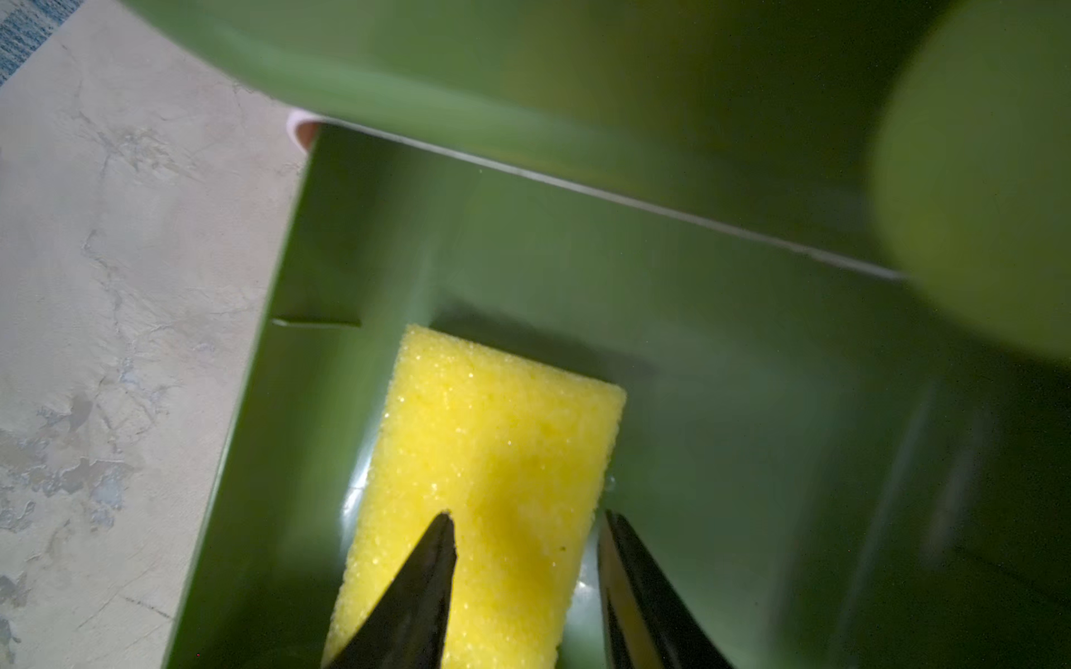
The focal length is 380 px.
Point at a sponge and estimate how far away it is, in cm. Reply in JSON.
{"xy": [492, 463], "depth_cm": 11.6}
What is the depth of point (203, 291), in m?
0.234
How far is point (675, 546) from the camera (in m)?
0.124
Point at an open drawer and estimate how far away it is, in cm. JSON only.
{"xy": [278, 452], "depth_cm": 11.4}
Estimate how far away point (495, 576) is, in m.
0.114
